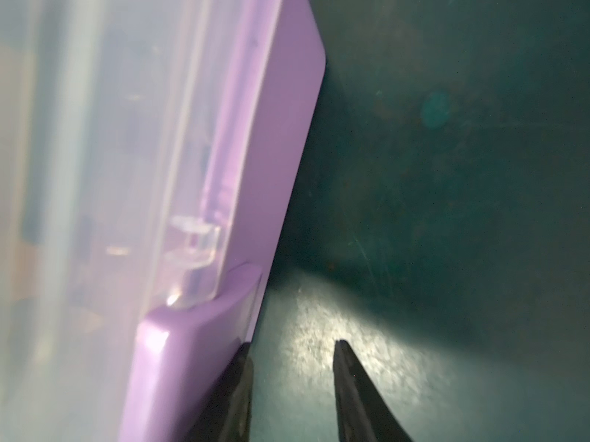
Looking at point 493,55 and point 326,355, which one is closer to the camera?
point 493,55

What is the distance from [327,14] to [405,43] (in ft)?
0.133

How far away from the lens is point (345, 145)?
12.4cm

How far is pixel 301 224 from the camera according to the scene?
0.133 m

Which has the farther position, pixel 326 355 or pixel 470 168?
pixel 326 355

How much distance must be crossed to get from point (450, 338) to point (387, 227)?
5.3cm

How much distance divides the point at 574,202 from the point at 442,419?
10.1cm

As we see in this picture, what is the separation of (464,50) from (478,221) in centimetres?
6.8

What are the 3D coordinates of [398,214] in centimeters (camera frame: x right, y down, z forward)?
(4.8, -0.3, 11.9)

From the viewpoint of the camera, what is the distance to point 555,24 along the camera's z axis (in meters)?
0.099

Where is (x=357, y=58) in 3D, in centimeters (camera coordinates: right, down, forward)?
(2.9, -7.3, 12.0)

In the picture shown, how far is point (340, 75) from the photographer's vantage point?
0.403ft

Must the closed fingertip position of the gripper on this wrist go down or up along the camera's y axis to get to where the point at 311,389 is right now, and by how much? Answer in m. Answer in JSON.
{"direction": "down", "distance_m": 0.036}

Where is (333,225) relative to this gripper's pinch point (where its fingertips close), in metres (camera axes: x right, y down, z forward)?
(0.024, -0.048, 0.032)

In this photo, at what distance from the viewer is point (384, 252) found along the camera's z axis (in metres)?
0.121

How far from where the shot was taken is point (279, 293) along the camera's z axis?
0.139 metres

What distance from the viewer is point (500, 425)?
11.1cm

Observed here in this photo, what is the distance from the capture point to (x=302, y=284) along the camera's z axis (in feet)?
0.442

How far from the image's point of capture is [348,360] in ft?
0.271

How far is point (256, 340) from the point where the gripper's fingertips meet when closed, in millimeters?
55

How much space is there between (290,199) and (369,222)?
0.138 ft

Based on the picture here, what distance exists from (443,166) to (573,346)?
8.1 cm

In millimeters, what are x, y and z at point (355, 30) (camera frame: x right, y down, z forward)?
(29, -85, 120)
